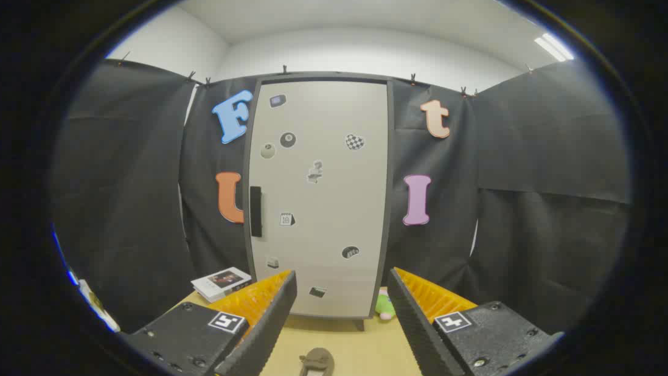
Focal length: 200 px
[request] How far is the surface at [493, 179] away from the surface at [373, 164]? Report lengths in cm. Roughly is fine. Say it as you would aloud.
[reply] Ninety-six centimetres.
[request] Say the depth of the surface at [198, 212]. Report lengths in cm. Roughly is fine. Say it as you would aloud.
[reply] One hundred one centimetres.
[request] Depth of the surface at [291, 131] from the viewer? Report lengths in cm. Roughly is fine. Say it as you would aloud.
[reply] Fifty centimetres.
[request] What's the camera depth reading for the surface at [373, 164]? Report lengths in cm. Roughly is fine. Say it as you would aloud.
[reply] Fifty centimetres.
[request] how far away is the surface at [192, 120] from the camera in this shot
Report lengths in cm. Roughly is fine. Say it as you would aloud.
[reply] One hundred one centimetres.
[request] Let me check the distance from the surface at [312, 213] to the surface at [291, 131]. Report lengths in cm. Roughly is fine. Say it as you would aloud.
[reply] Twenty-six centimetres.
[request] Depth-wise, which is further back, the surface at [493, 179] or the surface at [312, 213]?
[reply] The surface at [493, 179].
